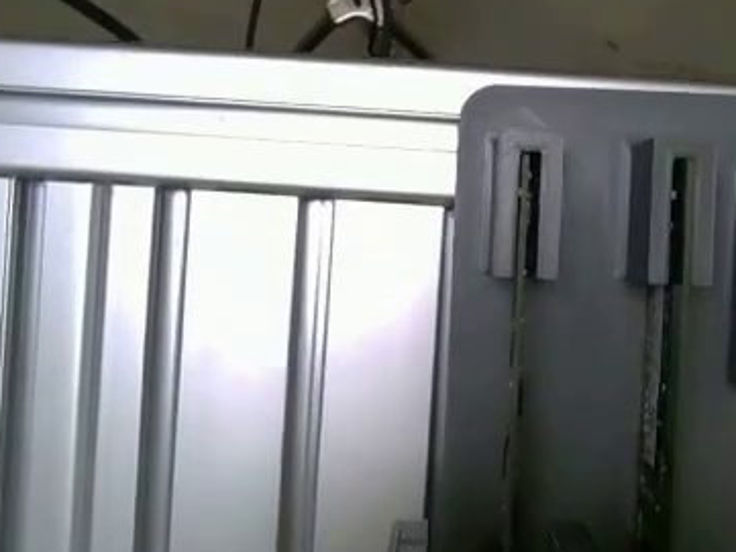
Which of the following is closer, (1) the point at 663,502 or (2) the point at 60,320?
(1) the point at 663,502

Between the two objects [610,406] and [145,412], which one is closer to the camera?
[610,406]

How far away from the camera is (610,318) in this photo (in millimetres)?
206

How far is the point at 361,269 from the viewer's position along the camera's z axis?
0.22 meters

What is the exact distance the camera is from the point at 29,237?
22.8cm

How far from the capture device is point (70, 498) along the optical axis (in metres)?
0.23

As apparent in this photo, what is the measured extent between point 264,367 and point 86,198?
6.8cm

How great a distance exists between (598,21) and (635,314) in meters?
0.95

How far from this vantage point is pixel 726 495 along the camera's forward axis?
0.672 feet

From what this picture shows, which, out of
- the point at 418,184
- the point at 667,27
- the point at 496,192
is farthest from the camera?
the point at 667,27

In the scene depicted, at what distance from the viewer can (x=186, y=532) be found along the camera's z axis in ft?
0.74

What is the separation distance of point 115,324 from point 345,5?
19.87 inches

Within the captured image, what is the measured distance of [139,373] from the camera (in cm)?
22.7

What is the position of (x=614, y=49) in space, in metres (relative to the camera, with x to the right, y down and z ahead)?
(0.332, -0.305, 1.049)

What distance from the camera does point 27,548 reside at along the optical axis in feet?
0.76

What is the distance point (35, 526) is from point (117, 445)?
1.27 inches

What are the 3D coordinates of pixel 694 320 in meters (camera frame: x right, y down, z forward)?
(0.085, 0.012, 0.203)

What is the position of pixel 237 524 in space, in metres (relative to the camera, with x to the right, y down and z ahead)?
(-0.035, 0.068, 0.226)

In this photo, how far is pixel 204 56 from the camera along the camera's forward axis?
221 mm

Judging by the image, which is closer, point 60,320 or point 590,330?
point 590,330

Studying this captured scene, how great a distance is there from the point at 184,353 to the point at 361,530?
69 mm

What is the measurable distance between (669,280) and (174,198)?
0.13 metres

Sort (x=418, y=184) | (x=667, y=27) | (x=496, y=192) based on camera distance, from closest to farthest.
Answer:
(x=496, y=192)
(x=418, y=184)
(x=667, y=27)
